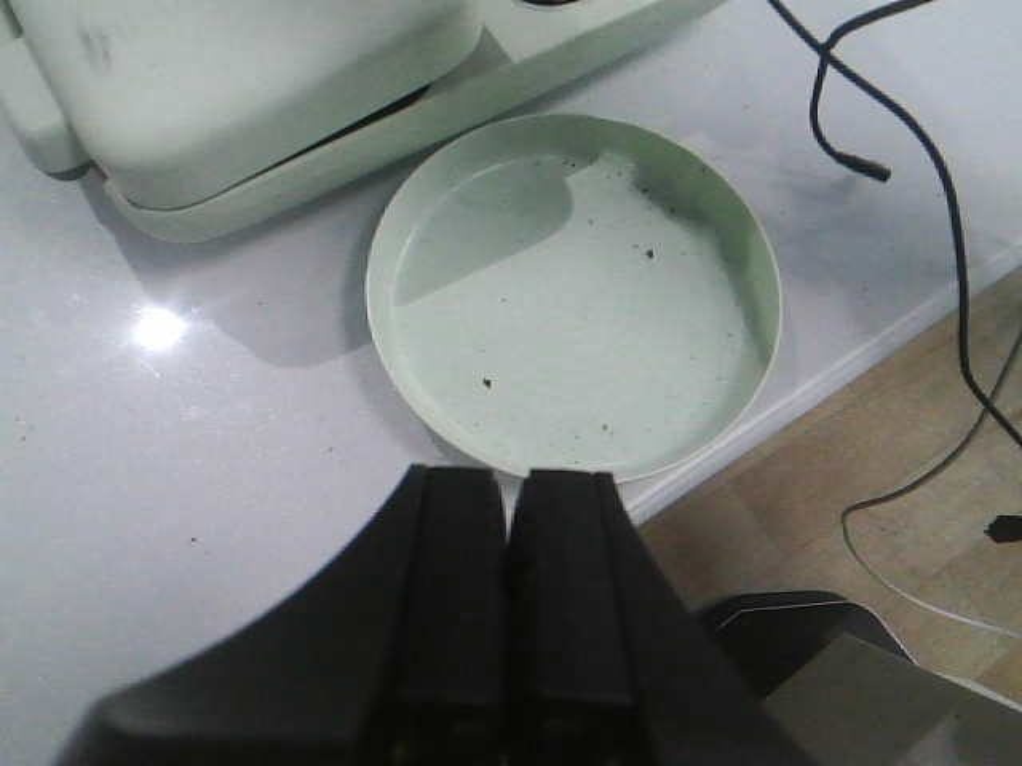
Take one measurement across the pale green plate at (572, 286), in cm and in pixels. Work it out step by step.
Real size ≈ 18.7 cm
Edges: (367, 286), (780, 306)
Size in pixels = √((780 - 367)² + (306 - 286)²) = 413 px
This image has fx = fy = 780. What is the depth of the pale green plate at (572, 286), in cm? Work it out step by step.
Distance = focal length × real size / size in pixels = 780 × 18.7 / 413 = 35.3 cm
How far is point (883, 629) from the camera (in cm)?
92.7
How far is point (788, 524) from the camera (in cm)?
108.9
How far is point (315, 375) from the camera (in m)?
0.352
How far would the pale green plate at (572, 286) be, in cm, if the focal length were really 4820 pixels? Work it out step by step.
Distance = focal length × real size / size in pixels = 4820 × 18.7 / 413 = 218.2 cm
